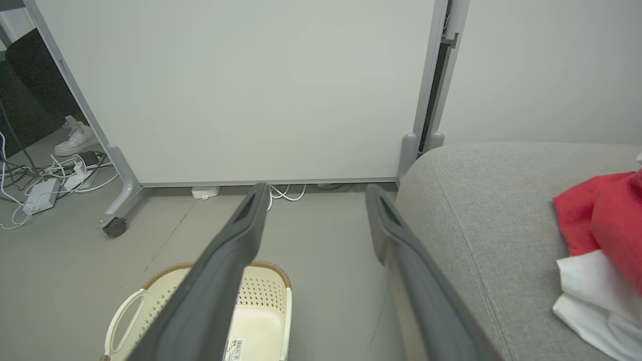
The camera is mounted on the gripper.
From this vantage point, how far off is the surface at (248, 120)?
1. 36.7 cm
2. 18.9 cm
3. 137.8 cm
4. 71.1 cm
4. 71.1 cm

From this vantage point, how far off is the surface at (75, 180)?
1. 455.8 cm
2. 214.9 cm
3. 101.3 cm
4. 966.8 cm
3. 101.3 cm

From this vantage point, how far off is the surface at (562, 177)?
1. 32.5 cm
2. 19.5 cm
1. 32.5 cm

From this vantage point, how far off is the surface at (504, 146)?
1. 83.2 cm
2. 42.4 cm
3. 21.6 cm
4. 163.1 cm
2. 42.4 cm

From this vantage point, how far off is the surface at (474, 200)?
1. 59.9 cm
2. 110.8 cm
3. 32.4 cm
3. 32.4 cm

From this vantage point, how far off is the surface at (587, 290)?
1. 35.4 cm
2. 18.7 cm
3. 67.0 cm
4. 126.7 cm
2. 18.7 cm

